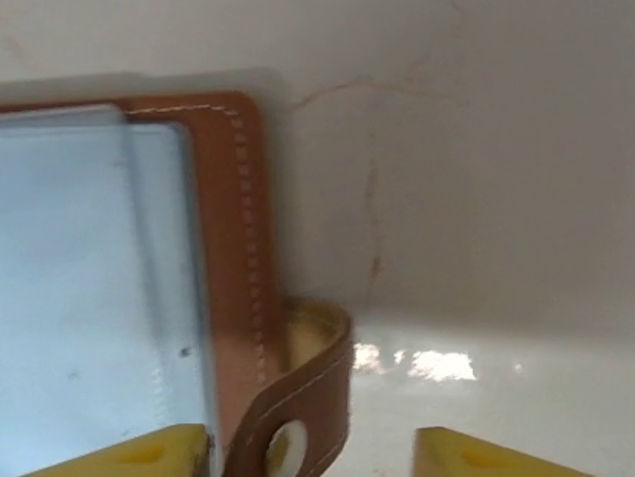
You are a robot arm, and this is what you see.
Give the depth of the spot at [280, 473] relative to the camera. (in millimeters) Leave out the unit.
98

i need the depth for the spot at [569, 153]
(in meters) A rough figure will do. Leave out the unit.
0.11

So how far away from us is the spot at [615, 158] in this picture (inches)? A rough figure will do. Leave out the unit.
4

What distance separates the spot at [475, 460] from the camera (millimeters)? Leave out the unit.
80

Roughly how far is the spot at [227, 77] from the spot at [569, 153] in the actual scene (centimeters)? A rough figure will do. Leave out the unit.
6

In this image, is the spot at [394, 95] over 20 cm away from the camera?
No

